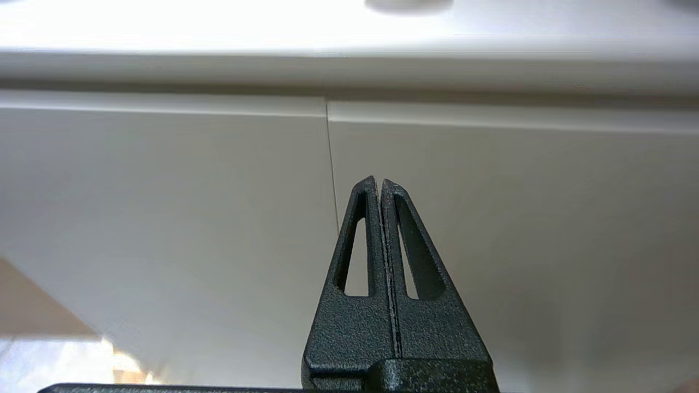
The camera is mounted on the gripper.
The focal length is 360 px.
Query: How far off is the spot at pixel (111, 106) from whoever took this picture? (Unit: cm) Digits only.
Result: 29.9
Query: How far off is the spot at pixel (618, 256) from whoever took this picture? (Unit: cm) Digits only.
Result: 35.3
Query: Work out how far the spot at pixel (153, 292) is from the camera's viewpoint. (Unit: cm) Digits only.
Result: 51.5
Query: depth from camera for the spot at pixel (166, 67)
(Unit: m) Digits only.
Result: 0.279
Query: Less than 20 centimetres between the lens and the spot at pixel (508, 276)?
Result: no
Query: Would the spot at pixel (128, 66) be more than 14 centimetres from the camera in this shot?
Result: yes
